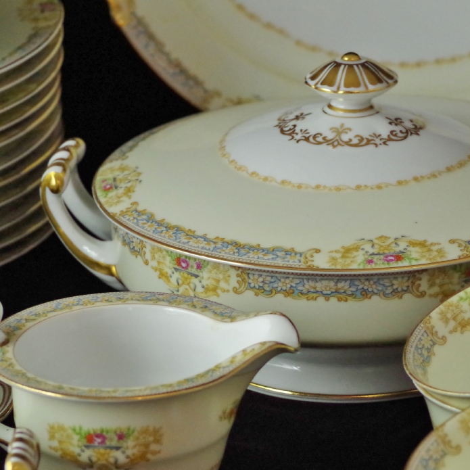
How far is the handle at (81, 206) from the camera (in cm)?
133.8
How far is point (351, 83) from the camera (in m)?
1.288
